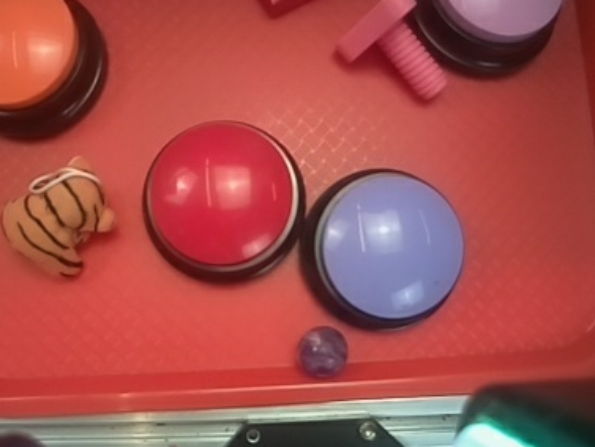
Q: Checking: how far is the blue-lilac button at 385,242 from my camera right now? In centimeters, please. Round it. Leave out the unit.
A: 26
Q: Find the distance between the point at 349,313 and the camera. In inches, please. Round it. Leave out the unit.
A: 11
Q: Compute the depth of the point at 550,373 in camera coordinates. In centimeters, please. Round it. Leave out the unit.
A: 29
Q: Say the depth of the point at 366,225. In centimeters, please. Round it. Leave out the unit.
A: 26
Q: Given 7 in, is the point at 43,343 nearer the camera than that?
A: No
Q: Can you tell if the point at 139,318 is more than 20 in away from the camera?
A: No
